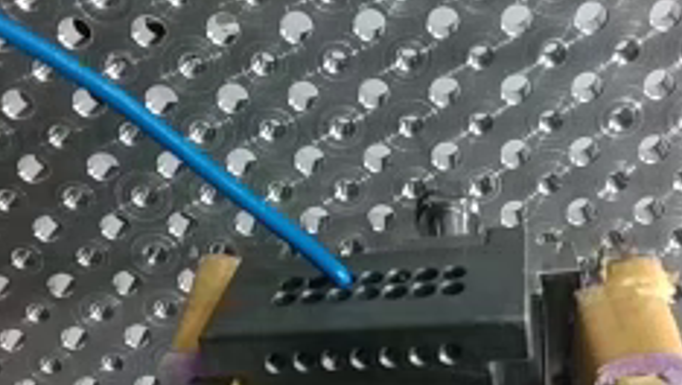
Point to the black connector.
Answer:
(383, 319)

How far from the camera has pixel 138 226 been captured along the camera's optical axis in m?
0.317

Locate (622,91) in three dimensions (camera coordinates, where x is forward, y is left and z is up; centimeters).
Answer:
(28.5, -9.4, 3.3)

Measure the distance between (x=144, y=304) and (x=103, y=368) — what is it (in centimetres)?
3.4

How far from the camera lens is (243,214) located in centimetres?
31.3

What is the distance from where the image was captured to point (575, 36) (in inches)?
10.91

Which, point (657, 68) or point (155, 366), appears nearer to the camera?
point (657, 68)

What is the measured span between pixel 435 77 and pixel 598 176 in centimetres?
6.8

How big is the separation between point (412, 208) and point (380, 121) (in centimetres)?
3.5

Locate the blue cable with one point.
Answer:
[91, 86]

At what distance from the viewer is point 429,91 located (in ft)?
0.947

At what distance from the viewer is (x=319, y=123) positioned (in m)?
0.296

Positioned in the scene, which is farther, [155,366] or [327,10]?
[155,366]

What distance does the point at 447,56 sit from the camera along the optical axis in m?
0.283

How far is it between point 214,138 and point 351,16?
6.3 cm

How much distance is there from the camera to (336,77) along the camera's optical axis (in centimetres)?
28.8

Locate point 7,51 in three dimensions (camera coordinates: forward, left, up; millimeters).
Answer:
(289, 105, 45)

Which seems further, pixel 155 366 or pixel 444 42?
pixel 155 366

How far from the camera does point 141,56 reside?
0.288 meters
